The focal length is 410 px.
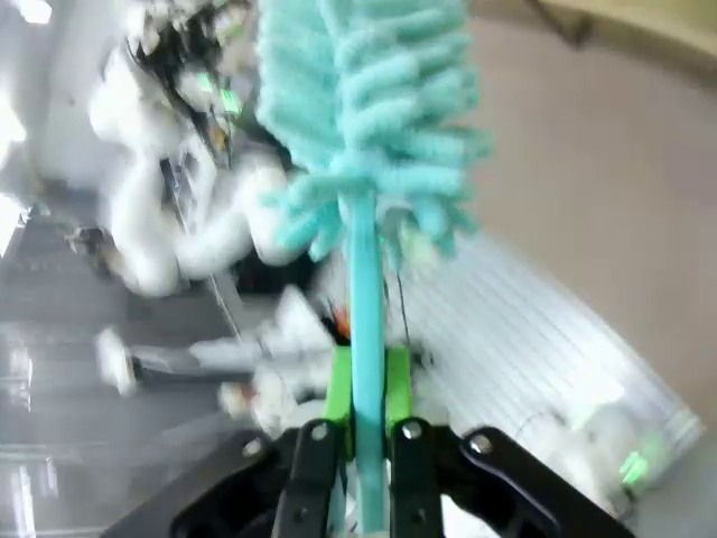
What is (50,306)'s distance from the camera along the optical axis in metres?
3.283

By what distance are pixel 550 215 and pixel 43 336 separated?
411.2cm

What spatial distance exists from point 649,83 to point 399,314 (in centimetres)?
80.8

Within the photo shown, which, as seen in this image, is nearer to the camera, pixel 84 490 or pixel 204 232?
pixel 204 232

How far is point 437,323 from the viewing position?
0.963m

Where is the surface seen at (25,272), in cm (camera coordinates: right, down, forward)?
(-365.6, -5.1, 336.0)

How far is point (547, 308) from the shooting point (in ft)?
2.423

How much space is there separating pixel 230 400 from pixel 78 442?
7.394ft

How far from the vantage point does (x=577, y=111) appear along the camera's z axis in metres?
0.549

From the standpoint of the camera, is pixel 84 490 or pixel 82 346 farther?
pixel 82 346

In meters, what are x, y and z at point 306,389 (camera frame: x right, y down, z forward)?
(-0.162, 0.345, 1.209)

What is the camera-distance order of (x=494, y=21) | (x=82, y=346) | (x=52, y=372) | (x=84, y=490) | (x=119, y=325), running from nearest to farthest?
(x=494, y=21) < (x=84, y=490) < (x=52, y=372) < (x=82, y=346) < (x=119, y=325)

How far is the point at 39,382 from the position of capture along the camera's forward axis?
2.624 m

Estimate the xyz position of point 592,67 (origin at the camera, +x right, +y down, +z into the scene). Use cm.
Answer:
(37.9, -34.1, 51.8)

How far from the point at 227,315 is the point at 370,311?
4.576 m

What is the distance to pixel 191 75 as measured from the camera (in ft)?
1.816

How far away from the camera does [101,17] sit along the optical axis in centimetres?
376.3

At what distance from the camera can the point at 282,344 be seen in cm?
132.0

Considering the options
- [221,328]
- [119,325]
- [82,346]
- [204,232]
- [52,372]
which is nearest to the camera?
[204,232]

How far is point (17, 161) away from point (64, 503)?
4099mm

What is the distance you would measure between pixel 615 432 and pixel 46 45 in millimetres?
6061

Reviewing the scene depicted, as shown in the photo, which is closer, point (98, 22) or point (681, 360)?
point (681, 360)

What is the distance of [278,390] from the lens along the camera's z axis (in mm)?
1349
